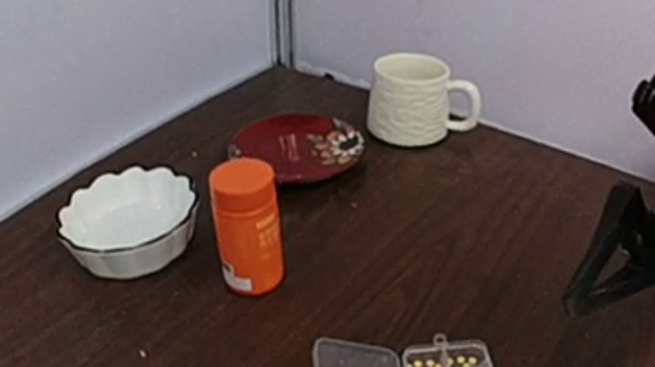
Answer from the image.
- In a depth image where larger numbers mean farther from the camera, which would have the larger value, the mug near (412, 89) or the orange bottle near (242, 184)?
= the mug
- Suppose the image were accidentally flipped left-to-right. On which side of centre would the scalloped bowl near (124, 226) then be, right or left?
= right
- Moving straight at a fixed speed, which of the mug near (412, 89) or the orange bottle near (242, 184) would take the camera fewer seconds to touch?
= the orange bottle
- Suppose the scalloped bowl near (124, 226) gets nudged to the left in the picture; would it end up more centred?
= no
